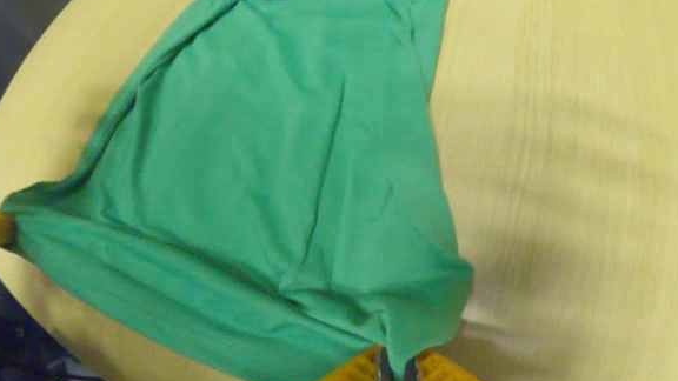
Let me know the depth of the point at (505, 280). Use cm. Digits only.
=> 17.5
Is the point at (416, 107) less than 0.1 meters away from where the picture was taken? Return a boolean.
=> False
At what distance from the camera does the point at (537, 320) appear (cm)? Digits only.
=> 16.3
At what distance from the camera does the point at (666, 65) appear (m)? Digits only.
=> 0.180
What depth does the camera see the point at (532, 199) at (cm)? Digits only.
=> 18.5
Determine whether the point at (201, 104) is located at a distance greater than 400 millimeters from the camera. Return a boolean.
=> False
